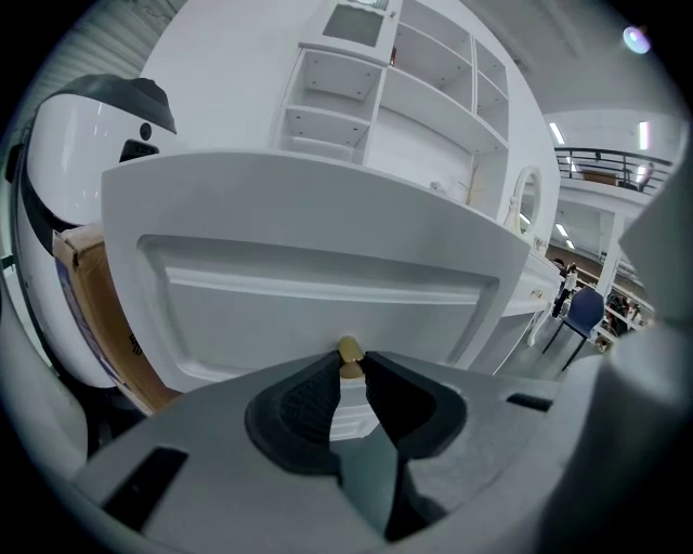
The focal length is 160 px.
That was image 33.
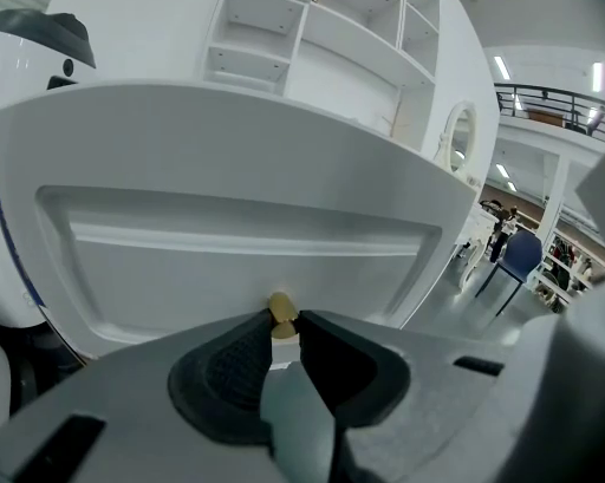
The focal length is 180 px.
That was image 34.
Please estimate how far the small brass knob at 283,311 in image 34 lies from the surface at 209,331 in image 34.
0.049 m

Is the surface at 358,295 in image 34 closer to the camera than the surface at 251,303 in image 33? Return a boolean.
False

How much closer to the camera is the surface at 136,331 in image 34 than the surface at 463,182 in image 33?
0.649 m

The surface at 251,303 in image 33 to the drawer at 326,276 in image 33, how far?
0.053 m

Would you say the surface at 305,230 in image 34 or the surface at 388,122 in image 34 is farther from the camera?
The surface at 388,122 in image 34

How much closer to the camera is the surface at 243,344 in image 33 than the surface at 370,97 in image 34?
0.654 m

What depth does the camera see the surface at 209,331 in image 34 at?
0.069 m

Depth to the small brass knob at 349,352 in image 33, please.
0.105 m

